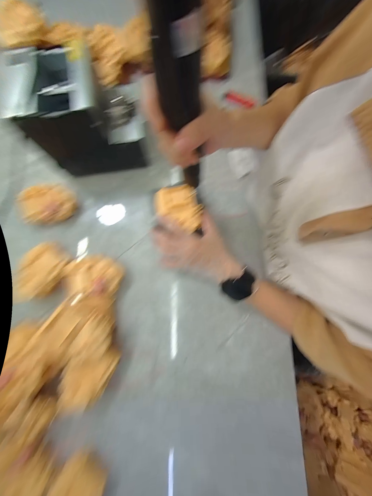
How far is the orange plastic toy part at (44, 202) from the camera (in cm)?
35.1
